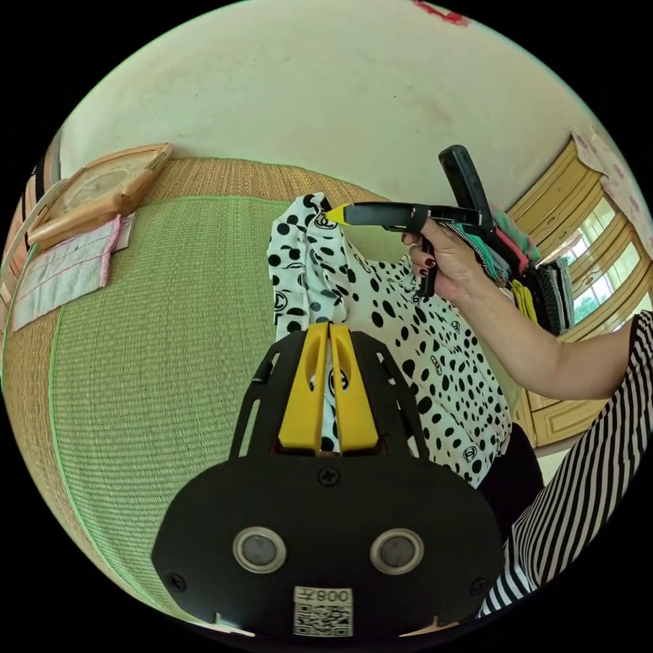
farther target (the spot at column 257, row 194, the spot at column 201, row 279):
The spot at column 257, row 194.
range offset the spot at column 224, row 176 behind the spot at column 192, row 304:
14.3 cm.
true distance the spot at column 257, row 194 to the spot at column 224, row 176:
13.4 cm.
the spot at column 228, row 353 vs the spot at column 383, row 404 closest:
The spot at column 383, row 404.
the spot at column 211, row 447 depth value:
16.2 cm.
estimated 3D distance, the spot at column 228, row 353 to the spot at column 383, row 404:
20.6 cm.
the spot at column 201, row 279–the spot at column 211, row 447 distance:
22.5 cm.
